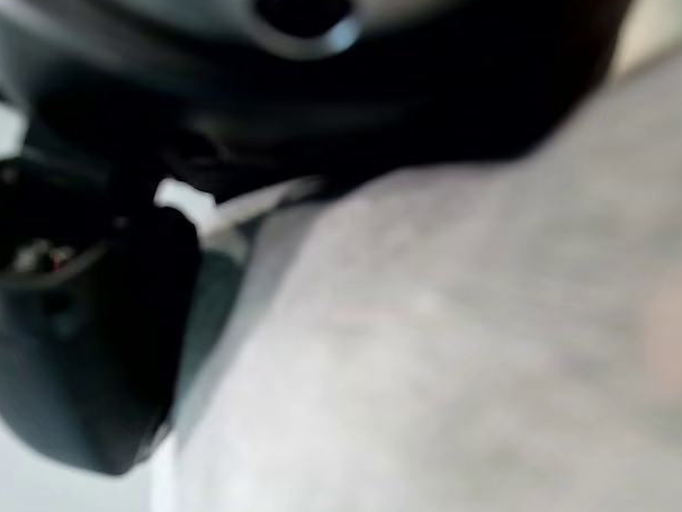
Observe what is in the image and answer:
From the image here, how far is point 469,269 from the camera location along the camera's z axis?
5.0 centimetres

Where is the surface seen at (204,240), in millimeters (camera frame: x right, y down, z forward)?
(-34, -4, 85)

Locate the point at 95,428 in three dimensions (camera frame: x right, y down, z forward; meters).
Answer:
(-0.055, 0.039, 0.075)

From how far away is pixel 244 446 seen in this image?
0.195 feet

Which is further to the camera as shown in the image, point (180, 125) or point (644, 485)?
point (180, 125)

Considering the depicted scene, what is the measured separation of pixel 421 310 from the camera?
0.050 m

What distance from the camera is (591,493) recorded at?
0.036 m

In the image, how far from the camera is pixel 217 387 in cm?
6.5

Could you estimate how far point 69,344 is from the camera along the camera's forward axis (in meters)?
0.061

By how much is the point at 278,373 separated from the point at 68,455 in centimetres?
6.4

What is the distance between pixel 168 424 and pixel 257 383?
0.047 m

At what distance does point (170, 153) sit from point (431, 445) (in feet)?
0.205

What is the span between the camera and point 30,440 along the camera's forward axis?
76mm

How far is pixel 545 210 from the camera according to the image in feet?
0.164

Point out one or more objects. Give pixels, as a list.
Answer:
- grey cloth [451,356]

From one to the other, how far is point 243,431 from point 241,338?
1.7 cm

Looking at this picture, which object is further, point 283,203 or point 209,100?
point 283,203

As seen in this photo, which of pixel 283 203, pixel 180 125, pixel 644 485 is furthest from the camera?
pixel 283 203
